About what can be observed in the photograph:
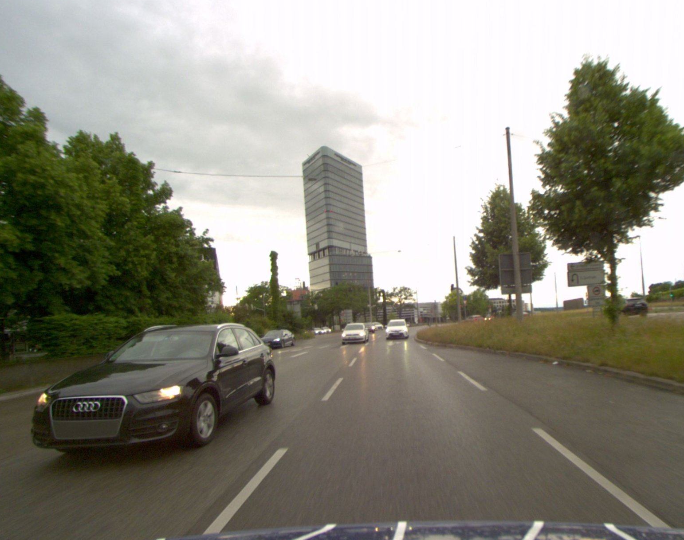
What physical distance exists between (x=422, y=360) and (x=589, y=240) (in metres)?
7.74

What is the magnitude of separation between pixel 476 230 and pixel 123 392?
25.6m

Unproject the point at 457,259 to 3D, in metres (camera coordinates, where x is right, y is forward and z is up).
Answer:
(15.51, 51.98, 1.33)

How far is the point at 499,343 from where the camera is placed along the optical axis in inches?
630

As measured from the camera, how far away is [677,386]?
6.59 m

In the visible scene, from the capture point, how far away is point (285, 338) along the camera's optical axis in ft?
99.9

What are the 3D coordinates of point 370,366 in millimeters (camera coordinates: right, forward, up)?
(1087, 13955, -3424)

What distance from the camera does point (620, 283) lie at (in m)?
12.8

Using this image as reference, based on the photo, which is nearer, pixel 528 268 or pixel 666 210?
pixel 666 210

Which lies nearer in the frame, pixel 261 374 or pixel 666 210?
pixel 261 374

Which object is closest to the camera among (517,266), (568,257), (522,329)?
(568,257)

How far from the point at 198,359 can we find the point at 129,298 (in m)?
18.9

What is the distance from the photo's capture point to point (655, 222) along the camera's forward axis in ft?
37.9

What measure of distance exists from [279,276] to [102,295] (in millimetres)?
33575

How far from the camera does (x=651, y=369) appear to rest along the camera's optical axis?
24.8 ft

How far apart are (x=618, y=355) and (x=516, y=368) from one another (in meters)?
3.13

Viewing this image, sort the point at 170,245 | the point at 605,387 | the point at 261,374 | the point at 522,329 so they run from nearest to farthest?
1. the point at 261,374
2. the point at 605,387
3. the point at 522,329
4. the point at 170,245

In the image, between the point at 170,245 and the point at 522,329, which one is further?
the point at 170,245

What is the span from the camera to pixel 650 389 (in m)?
6.94

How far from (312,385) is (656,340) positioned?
9.30 metres

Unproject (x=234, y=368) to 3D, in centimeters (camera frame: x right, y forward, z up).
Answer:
(-162, 651, -156)

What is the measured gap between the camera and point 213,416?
561 cm

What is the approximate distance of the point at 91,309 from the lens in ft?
75.4
